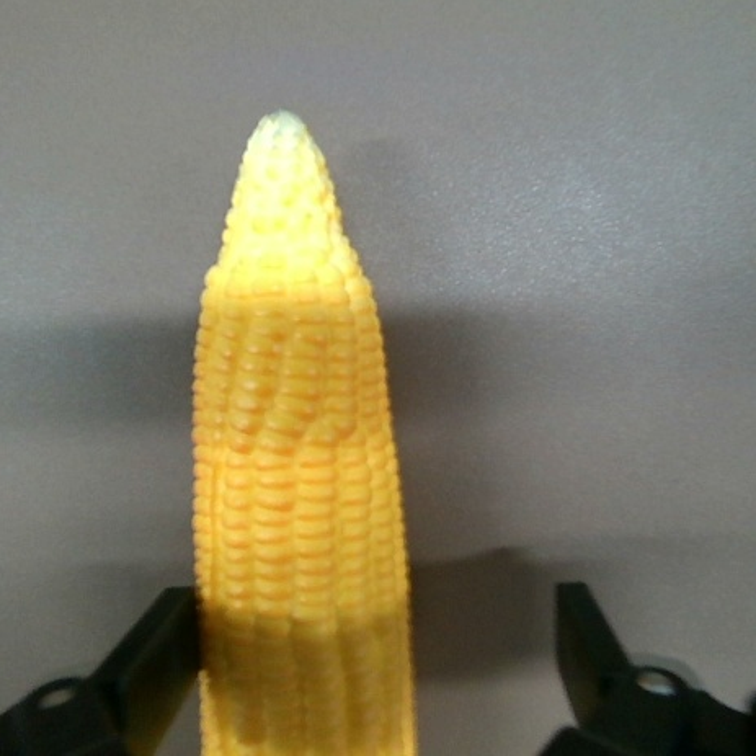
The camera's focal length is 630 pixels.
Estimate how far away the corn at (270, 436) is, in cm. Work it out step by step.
Physical span ≈ 4.5 cm
Edges: (193, 440), (392, 432)
Span in pixels = √((392 − 193)² + (440 − 432)²) = 199 px
Distance from the camera = focal length × physical span / span in pixels = 630 × 4.5 / 199 = 14.2 cm
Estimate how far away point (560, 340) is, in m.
0.155
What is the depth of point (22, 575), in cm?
16.3
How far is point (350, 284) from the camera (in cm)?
13.7
